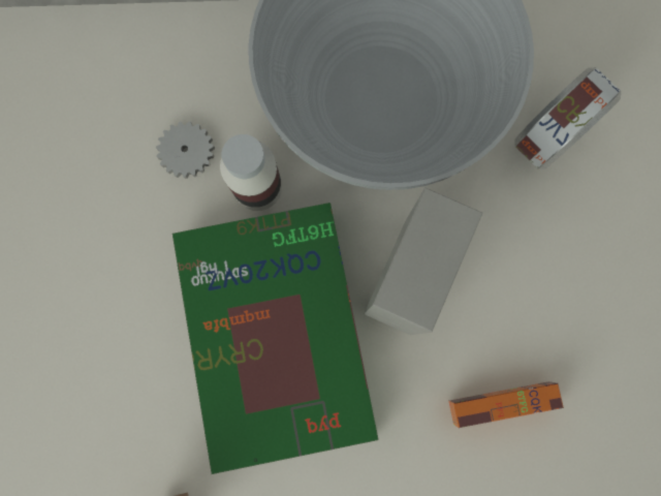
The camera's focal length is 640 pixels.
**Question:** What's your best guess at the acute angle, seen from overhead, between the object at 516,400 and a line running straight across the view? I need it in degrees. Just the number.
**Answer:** 10

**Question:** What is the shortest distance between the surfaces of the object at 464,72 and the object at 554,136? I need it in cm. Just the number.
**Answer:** 2.2

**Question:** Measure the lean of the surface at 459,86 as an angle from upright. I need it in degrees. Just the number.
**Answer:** 39

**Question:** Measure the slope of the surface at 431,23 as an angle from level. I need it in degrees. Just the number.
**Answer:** 52

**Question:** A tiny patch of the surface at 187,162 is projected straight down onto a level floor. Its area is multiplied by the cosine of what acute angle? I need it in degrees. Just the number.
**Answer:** 0

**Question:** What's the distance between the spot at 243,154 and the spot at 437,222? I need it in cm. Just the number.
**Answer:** 14.7

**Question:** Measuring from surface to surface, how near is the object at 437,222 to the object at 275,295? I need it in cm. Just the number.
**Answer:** 1.0

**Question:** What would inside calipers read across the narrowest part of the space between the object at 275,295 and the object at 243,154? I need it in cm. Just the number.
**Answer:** 1.1

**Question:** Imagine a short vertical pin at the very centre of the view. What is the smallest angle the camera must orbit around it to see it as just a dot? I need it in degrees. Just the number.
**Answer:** 9

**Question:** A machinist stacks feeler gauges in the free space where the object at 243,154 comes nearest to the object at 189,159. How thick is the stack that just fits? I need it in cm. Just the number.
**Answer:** 2.5

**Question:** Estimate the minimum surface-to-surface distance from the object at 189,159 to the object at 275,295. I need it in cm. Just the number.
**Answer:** 5.2

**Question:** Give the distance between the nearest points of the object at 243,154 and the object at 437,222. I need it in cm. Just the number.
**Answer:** 10.7

